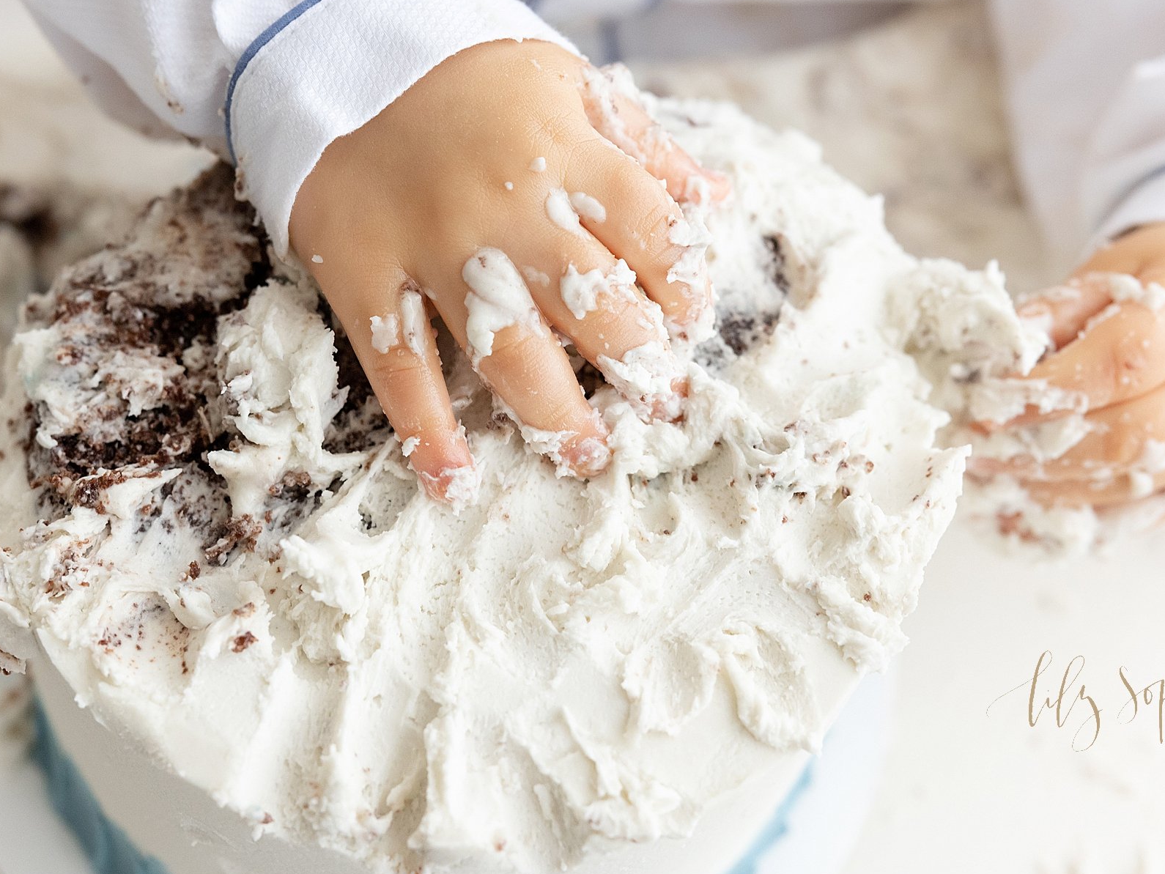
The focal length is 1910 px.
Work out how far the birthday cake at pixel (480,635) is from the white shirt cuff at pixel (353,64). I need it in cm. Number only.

9.7

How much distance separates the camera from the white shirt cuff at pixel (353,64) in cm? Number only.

31.6

